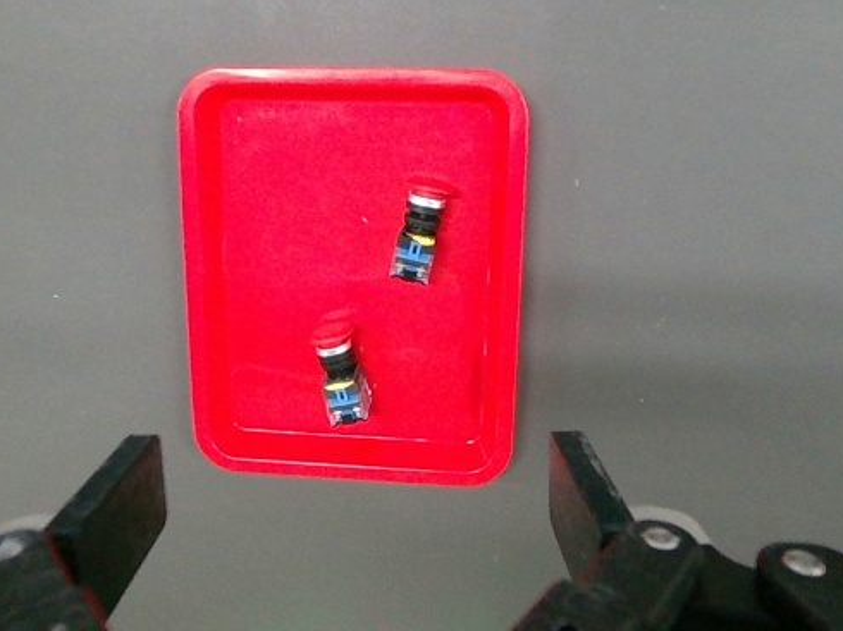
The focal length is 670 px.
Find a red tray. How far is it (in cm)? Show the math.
Pixel: (301, 159)
Opposite edges: (353, 69), (353, 477)
Apparent span = 477 - 69 = 408 px
Physical span ≈ 33.1 cm
Depth = focal length * physical span / apparent span = 670 * 33.1 / 408 = 54.4 cm
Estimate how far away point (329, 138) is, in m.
0.530
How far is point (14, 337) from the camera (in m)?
0.590
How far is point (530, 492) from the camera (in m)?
0.572
